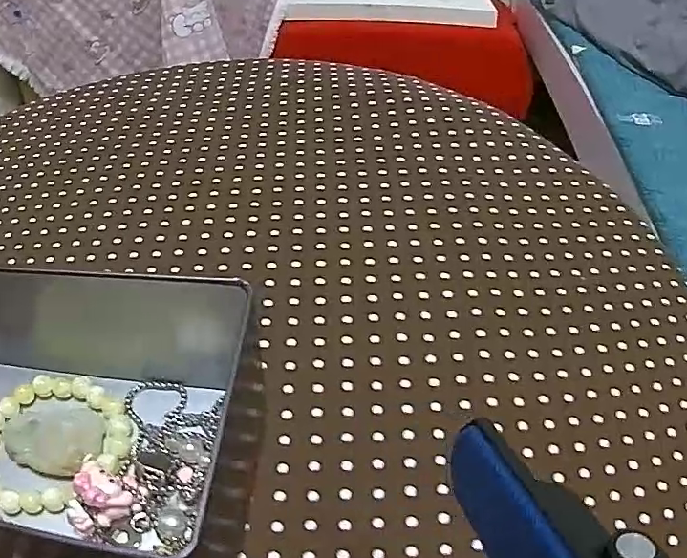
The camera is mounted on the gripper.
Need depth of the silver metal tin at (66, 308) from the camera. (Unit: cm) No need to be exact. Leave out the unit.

20

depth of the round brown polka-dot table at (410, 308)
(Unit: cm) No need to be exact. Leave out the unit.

27

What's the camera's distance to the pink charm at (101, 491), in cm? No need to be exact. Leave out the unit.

19

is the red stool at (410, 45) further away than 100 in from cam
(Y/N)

N

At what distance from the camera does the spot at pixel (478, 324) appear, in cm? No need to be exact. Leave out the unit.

26

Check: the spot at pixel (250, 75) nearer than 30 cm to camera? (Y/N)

N

